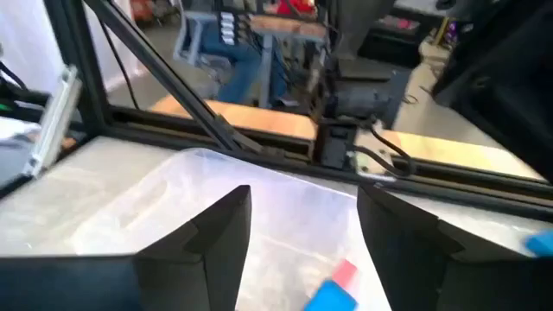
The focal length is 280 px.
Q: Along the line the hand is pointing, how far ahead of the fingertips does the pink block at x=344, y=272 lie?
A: The pink block at x=344, y=272: 0.101 m.
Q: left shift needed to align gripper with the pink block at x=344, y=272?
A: no
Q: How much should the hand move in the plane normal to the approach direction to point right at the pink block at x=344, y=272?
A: Move 0.050 m to the right and 0.128 m down.
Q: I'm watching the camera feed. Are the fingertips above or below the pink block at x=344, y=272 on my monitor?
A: In the picture, the fingertips are above the pink block at x=344, y=272.
